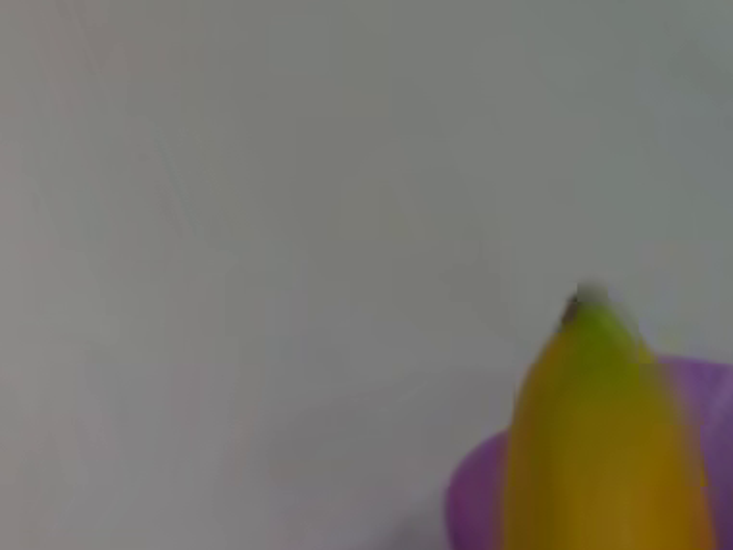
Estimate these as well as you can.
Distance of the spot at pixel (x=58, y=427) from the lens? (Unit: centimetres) 27
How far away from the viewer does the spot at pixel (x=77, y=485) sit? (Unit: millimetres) 266
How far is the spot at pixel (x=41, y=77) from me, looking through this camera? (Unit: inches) 13
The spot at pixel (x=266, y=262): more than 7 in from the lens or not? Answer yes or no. yes
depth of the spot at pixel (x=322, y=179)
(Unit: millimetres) 348
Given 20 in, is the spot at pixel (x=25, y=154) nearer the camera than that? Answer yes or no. yes
